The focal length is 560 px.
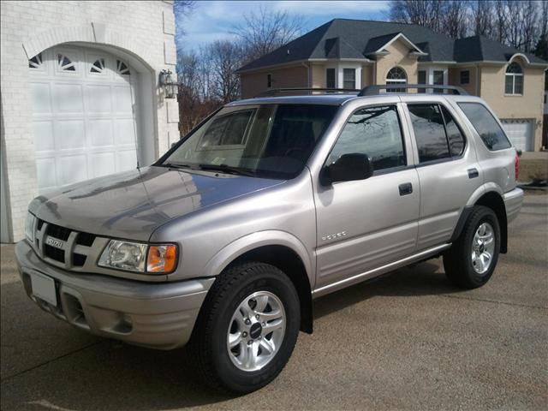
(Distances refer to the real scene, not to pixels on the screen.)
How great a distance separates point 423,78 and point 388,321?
30.1 m

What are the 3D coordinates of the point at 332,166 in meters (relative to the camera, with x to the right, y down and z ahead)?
(0.40, -0.26, 3.75)

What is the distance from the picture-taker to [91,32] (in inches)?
337

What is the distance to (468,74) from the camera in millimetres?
33344

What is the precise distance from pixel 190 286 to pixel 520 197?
13.8ft

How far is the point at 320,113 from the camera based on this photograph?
413 centimetres

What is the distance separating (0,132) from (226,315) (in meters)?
5.82

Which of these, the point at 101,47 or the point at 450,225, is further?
the point at 101,47

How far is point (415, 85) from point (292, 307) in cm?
270

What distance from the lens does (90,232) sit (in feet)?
10.5

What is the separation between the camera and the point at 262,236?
3.36 meters

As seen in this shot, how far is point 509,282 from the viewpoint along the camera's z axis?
5609 millimetres

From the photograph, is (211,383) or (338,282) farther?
(338,282)

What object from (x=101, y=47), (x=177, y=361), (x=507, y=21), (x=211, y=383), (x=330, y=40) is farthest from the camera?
(x=507, y=21)

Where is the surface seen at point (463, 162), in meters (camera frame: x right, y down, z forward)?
(1.72, -0.39, 5.04)

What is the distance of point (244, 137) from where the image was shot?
4363 mm

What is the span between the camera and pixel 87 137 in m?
8.89

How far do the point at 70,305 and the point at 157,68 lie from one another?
7.21 metres

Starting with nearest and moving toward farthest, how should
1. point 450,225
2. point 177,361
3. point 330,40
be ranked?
point 177,361 < point 450,225 < point 330,40

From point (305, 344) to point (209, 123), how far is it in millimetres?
2083

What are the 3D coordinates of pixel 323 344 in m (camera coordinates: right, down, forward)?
(0.37, 1.04, 4.14)

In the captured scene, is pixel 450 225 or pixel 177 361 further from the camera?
pixel 450 225

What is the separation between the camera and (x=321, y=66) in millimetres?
28109
